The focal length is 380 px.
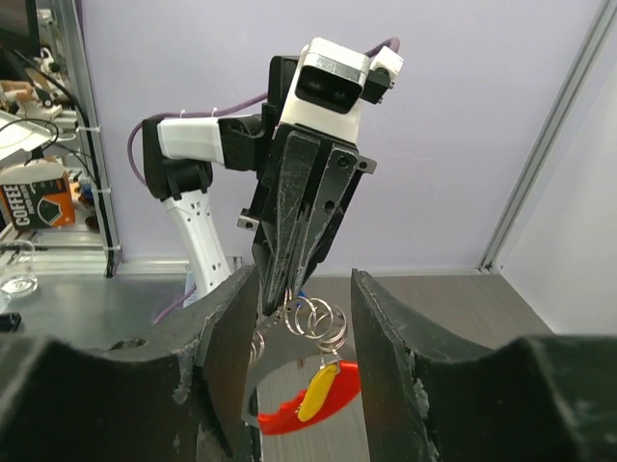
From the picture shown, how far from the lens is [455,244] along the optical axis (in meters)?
1.06

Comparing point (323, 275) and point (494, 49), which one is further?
point (323, 275)

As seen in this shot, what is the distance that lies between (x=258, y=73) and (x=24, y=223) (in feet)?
2.32

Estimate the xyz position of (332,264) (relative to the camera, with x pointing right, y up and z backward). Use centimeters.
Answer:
(6.0, -9.1, -101.9)

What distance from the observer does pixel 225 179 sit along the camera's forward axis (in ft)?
2.71

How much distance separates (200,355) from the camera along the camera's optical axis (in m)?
0.07

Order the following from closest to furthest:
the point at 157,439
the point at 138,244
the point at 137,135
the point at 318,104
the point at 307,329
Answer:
the point at 157,439
the point at 307,329
the point at 318,104
the point at 137,135
the point at 138,244

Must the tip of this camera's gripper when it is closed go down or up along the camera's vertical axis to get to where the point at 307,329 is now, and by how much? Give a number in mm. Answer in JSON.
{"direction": "down", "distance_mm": 43}

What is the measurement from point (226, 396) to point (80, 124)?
2.509 feet

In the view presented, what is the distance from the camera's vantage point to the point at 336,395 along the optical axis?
23.4 centimetres

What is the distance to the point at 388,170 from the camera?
884mm

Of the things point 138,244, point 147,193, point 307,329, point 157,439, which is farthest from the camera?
point 138,244

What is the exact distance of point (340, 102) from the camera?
0.843 feet

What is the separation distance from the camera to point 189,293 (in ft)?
2.70

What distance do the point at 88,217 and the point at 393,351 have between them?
3.609 feet

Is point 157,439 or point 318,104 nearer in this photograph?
point 157,439

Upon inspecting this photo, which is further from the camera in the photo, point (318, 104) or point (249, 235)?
point (249, 235)

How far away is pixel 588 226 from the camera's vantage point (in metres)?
0.81

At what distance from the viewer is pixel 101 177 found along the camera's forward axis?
0.76m

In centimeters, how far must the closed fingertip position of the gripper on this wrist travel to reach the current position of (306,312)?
9.2

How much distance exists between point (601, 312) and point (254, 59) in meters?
0.87

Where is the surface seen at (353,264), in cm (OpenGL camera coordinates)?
(11.9, -9.2, -103.6)

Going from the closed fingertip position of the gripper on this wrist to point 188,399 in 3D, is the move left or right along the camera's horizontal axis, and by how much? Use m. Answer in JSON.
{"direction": "left", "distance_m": 0.018}

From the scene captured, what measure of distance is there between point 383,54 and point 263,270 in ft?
0.55

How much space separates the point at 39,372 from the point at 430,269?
3.466ft

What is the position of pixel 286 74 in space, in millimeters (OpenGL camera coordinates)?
(-20, 133, -320)

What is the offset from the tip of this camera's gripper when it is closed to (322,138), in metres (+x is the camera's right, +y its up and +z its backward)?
(0.011, 0.081, -0.108)
